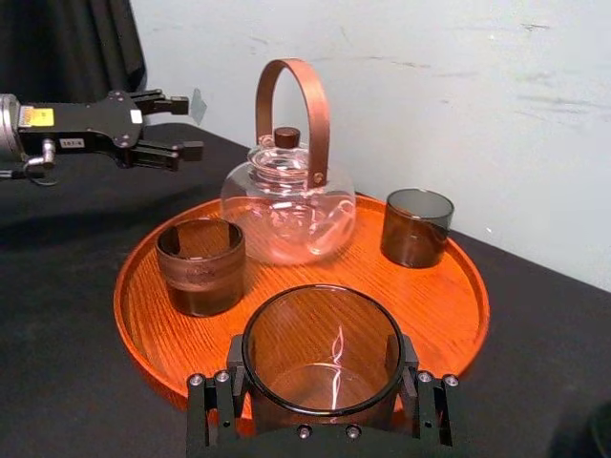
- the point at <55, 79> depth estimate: 86.8 cm.
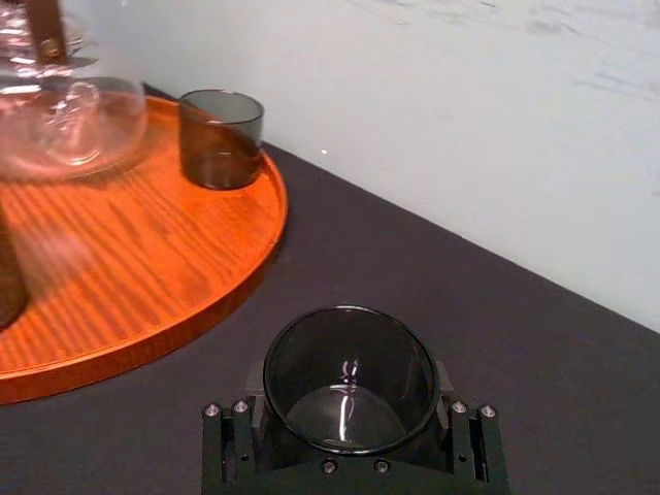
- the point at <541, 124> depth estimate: 29.7 cm.
